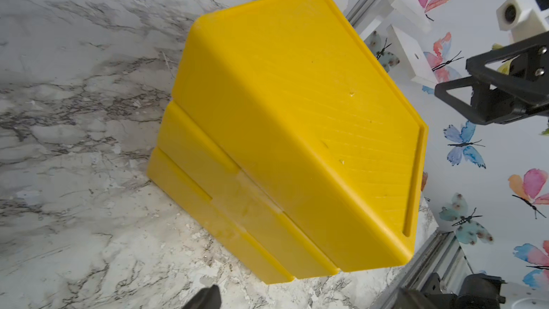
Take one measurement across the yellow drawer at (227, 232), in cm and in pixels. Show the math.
Actual span ≈ 20.1 cm
Edge pixels: (150, 158), (280, 282)
Apparent span = √((280 − 150)² + (282 − 158)²) = 180 px
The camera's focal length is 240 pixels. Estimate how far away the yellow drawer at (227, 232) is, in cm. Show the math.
Distance from the camera = focal length × actual span ÷ apparent span = 240 × 20.1 ÷ 180 = 26.8 cm
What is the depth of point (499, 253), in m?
0.68
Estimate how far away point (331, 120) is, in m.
0.18
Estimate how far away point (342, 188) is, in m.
0.16
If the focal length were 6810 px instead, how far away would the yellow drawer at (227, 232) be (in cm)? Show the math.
Distance from the camera = focal length × actual span ÷ apparent span = 6810 × 20.1 ÷ 180 = 760.5 cm
